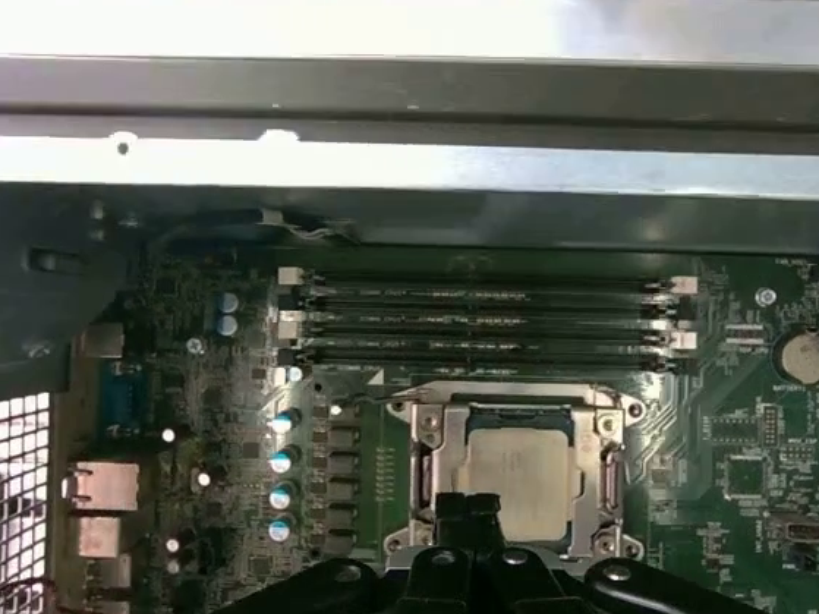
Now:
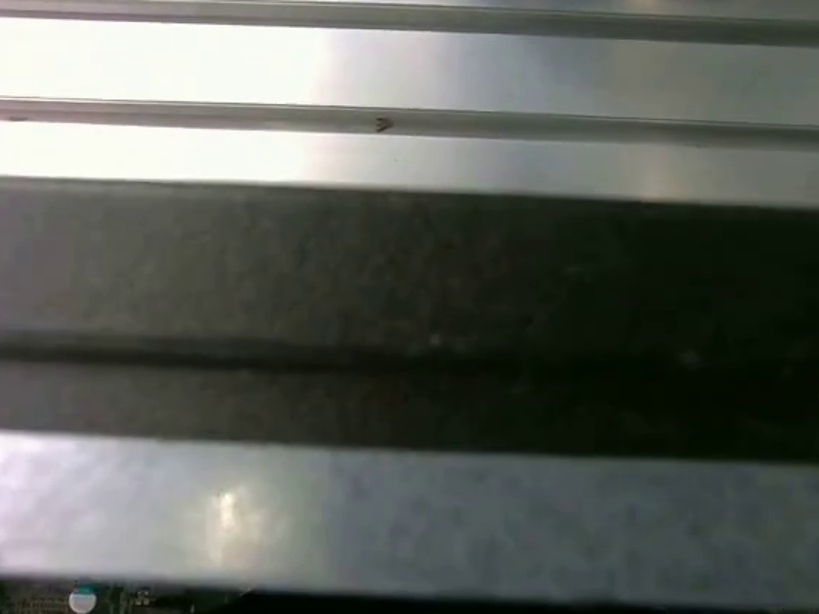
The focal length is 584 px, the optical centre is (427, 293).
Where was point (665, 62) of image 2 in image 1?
[703, 15]
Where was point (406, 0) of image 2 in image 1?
out of view
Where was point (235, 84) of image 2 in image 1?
[357, 38]
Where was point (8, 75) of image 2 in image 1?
[173, 35]
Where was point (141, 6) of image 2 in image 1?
out of view
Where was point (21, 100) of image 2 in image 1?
[186, 55]
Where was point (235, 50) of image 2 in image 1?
[356, 10]
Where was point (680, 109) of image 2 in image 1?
[715, 53]
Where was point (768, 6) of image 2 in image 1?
out of view
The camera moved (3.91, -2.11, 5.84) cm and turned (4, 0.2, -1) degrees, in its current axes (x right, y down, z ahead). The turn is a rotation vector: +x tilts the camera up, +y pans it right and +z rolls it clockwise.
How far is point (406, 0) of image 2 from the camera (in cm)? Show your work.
In image 1: out of view, so can't triangulate
Estimated depth ~ 21.1 cm
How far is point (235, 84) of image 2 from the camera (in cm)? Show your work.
In image 1: (357, 38)
Lens distortion: small
Corrected for the turn = (357, 38) rotated by (-4, -0.2, 1) degrees = (361, 84)
Shift in x = 361 - 235 = 126 px
Pixels from centre = 361 - 427 = -66 px
Depth = (focal length * move right - pixels from centre * move ahead) / shift = (584 * 3.91 - (-66) * 5.84) / 126 = (2283.44 - (-385.44)) / 126 = 2668.88 / 126 = 21.2 cm
